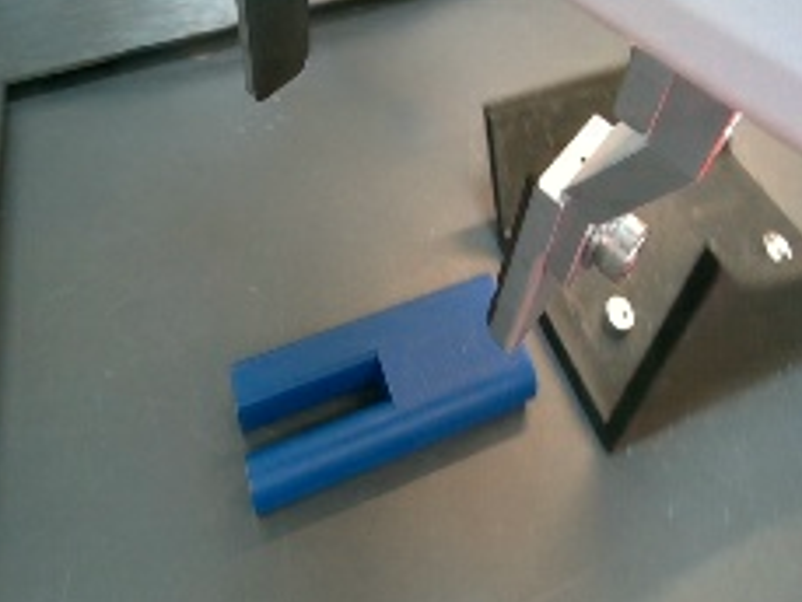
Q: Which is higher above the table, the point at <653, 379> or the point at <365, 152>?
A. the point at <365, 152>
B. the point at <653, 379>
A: B.
